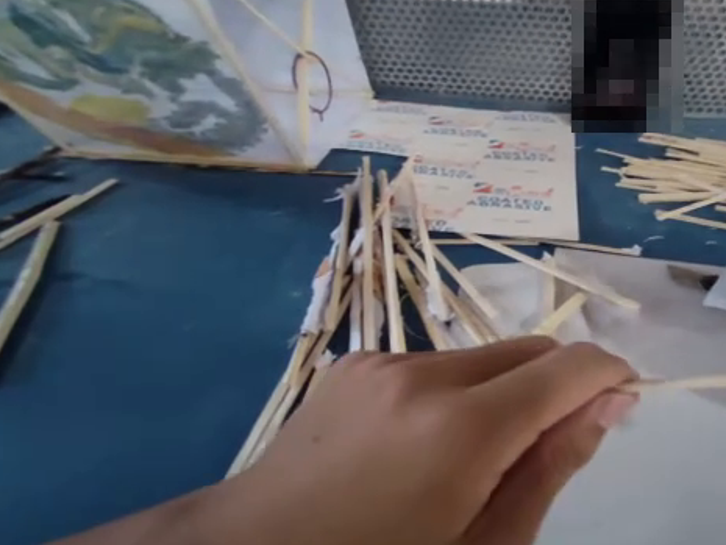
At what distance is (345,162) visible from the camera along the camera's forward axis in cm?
46.0

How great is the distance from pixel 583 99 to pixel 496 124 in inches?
3.82

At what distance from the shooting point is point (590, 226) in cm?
32.3

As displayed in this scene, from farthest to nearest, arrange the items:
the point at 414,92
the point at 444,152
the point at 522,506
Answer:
the point at 414,92
the point at 444,152
the point at 522,506

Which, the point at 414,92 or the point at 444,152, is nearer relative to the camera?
the point at 444,152

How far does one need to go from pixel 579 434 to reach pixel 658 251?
0.237m

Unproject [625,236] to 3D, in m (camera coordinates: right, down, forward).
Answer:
(0.185, -0.034, 0.311)

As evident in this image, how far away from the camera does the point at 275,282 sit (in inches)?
13.73

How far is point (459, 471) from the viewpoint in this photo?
0.371 ft

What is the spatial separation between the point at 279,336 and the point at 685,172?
0.355m

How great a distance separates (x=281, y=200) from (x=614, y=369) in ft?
1.134

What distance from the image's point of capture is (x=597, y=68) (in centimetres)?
41.8

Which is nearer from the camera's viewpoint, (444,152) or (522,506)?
(522,506)

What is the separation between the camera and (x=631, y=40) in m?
0.418

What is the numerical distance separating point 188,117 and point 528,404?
0.405 metres

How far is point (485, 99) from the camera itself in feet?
1.724

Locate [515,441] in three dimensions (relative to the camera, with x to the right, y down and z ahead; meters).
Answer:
(0.037, 0.054, 0.116)

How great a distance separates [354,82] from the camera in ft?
1.744

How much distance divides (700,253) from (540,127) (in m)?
0.262

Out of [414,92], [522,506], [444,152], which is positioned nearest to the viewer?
[522,506]

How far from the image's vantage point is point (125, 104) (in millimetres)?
419

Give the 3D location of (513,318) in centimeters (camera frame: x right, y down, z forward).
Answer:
(8.7, 3.6, 27.5)
